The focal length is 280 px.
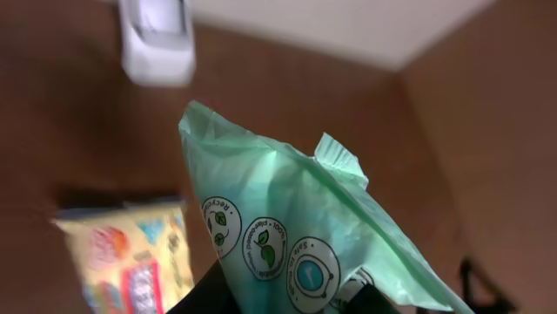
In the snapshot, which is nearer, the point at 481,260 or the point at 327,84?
the point at 327,84

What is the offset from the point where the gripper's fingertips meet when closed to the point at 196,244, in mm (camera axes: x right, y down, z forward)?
(-108, 79, 269)

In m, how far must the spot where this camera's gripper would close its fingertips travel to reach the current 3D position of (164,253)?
0.26

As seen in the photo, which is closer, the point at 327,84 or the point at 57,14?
the point at 57,14

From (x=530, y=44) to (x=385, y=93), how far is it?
0.33 m

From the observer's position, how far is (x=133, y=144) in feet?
1.19

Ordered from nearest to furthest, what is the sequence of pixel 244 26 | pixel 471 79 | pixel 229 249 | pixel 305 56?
pixel 229 249, pixel 244 26, pixel 305 56, pixel 471 79

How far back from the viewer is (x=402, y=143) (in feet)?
2.53

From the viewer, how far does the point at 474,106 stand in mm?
750

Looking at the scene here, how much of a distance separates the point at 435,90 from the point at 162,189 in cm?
78.9

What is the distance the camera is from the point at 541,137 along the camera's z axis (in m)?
0.66

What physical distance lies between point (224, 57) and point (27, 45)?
0.27m

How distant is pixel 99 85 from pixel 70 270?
0.22m

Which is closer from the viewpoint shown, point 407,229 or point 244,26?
point 244,26

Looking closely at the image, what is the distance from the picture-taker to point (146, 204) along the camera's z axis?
348mm

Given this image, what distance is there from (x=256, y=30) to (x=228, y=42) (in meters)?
0.09

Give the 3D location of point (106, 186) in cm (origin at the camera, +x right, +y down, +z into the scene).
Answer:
(-20.5, 3.4, 33.0)

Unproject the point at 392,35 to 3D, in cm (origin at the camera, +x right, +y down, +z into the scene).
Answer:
(29.5, -32.0, 73.9)

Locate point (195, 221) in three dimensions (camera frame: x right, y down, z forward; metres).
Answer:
(-0.113, 0.085, 0.374)

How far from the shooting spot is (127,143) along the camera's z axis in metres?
0.36

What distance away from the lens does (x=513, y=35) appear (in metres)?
0.67

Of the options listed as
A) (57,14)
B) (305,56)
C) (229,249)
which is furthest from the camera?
(305,56)

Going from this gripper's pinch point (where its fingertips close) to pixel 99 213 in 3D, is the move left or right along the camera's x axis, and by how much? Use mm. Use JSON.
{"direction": "left", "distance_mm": 178}

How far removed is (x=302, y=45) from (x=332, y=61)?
0.10 m

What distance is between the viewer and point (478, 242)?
30.63 inches

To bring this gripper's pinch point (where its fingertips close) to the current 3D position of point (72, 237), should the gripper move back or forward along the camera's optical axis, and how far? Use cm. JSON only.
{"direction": "forward", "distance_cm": 16.2}

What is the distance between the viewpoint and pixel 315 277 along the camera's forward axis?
66 millimetres
